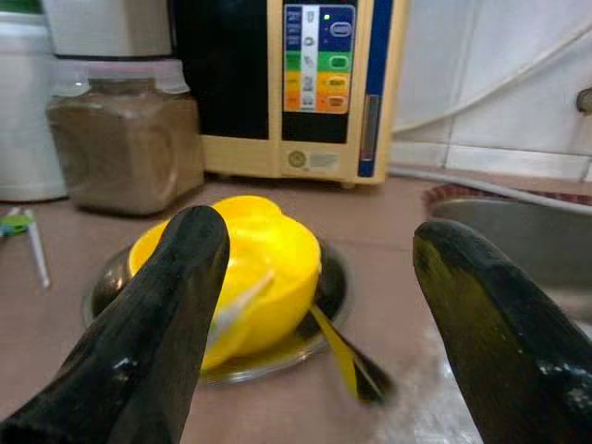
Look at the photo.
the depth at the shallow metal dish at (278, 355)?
7.4 in
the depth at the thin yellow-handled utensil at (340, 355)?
7.2 in
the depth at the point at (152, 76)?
13.0 in
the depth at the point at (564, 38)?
18.1 in
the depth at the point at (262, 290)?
7.5 in
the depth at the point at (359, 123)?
15.4 in
